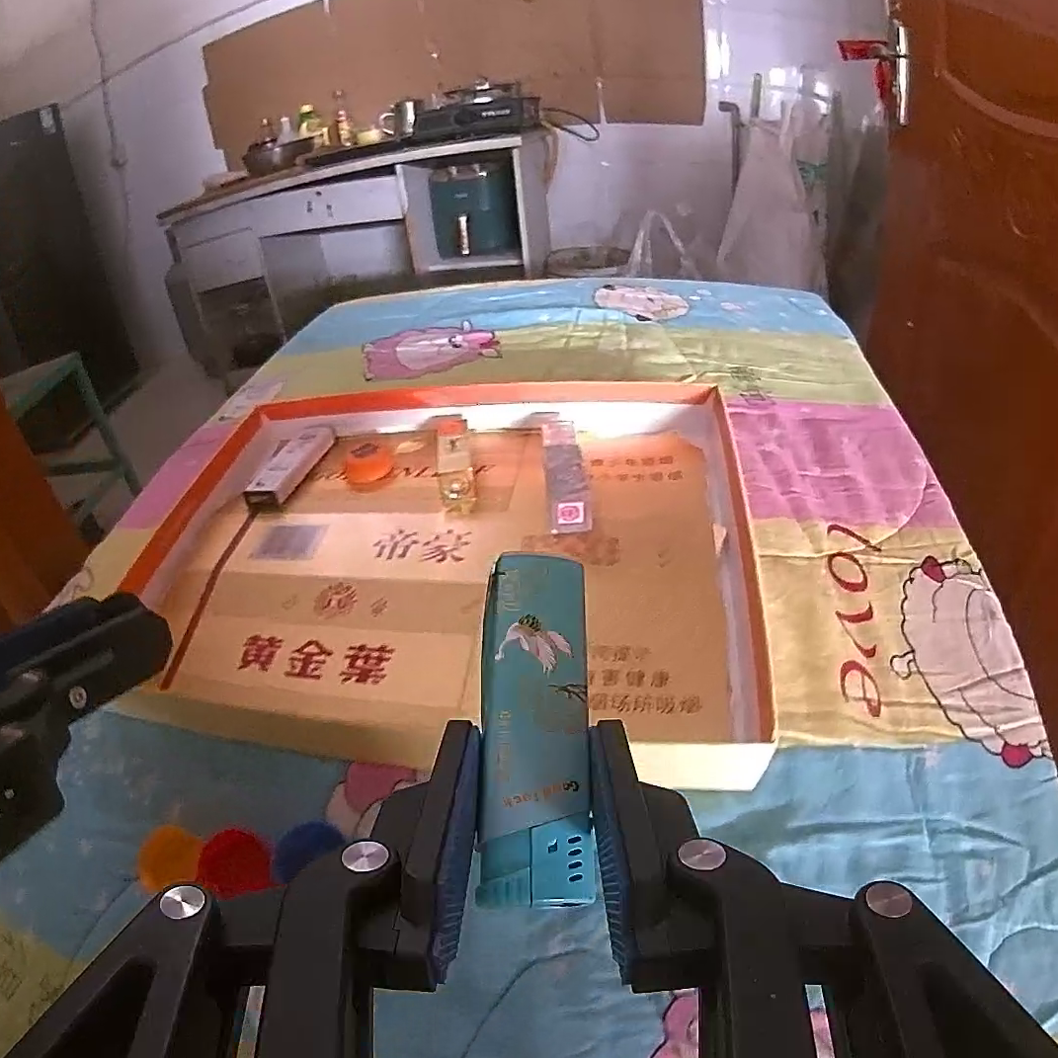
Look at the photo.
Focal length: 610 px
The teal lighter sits 109 mm from the camera.
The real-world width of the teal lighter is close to 21 mm.
